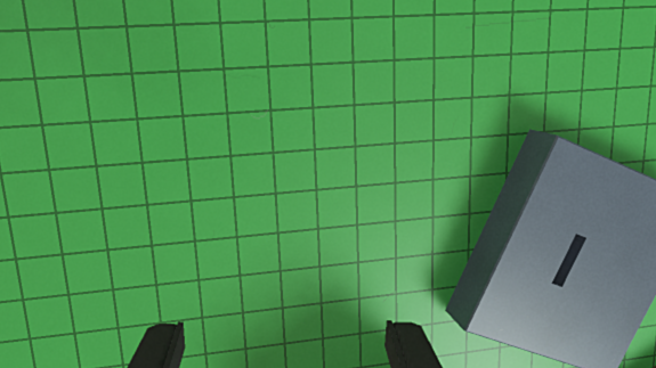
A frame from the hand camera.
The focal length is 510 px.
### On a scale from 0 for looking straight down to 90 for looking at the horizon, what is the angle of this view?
18°

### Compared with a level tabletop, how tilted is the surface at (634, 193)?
0°

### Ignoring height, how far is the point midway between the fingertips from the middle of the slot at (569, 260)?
9.4 cm

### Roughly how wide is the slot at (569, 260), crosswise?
0.4 cm

